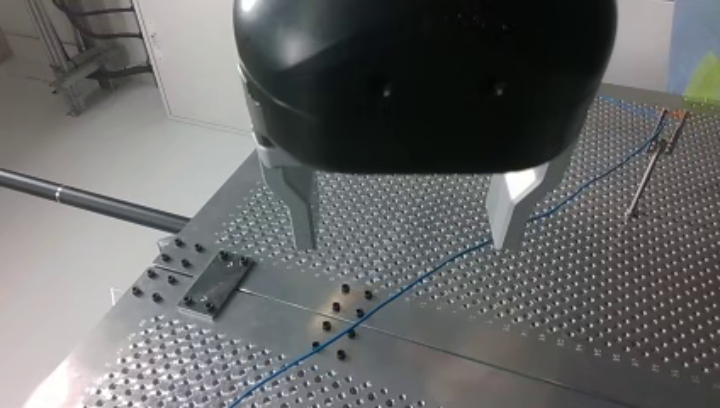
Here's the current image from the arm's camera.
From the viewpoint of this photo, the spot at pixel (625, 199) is 0.770 meters away.
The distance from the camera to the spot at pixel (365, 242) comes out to 0.704 meters.
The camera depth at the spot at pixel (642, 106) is 0.968 meters.
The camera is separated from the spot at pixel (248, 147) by 2.010 meters.
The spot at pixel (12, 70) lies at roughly 2.478 meters from the camera.
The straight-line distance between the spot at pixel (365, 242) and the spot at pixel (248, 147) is 1.419 meters.
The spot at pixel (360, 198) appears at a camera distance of 0.773 meters.
